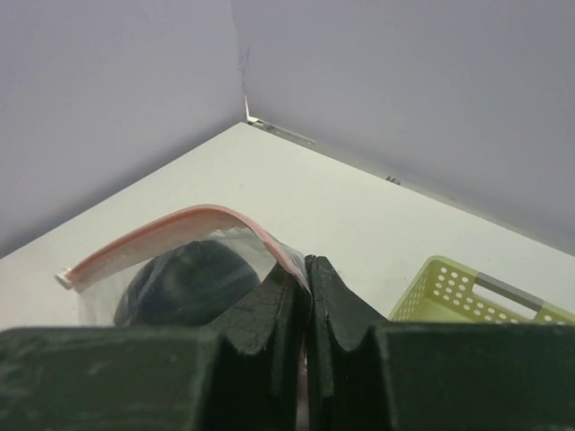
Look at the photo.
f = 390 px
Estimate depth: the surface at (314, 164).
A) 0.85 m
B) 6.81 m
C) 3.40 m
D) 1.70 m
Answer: A
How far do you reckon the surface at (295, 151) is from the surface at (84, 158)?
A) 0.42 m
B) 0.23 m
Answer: A
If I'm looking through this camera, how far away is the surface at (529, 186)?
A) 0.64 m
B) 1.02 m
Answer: A
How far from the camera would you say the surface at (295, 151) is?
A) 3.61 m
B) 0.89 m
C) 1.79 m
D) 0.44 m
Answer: B
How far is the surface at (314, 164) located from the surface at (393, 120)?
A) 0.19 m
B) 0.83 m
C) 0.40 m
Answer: A
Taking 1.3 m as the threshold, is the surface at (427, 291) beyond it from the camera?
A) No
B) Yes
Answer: A
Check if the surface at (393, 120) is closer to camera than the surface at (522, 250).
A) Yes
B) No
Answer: B
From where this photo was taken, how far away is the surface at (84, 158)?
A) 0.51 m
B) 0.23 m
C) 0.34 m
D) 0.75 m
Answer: D
